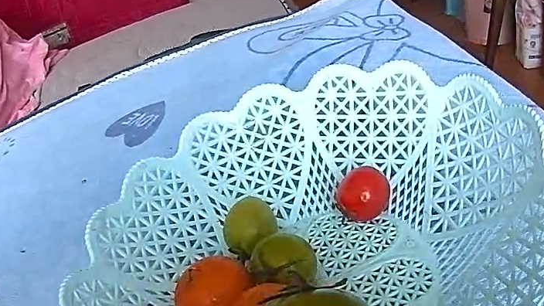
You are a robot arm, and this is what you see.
(1) Is the white lattice basket at (469, 258) down or up from the red tomato at (362, 198), going by the image?
Solution: down
(2) In the frame, is the red tomato at (362, 198) to the right or to the left of the white lattice basket at (469, 258)?
Solution: left
(3) Compared with 10 millimeters, is the red tomato at (362, 198) narrower? Yes or no?
Solution: No
